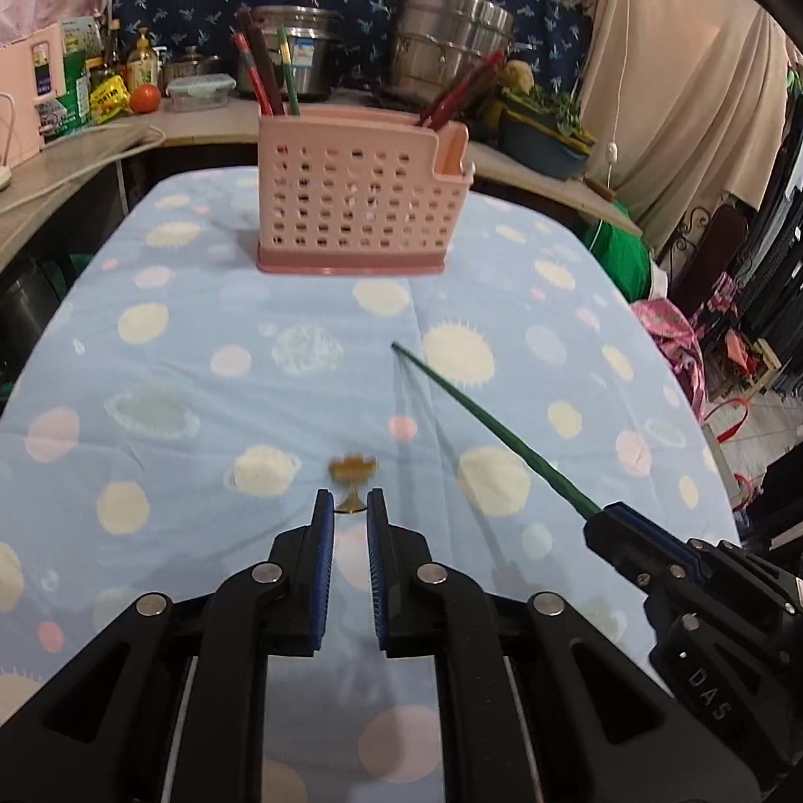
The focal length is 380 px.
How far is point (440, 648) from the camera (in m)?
0.062
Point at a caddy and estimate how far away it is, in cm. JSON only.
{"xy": [355, 204], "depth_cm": 28.6}
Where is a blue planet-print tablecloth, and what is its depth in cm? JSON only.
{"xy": [200, 383], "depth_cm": 24.9}
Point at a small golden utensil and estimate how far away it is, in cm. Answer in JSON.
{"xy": [353, 473], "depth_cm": 22.7}
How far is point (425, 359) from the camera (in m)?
0.290
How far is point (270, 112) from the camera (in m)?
0.215
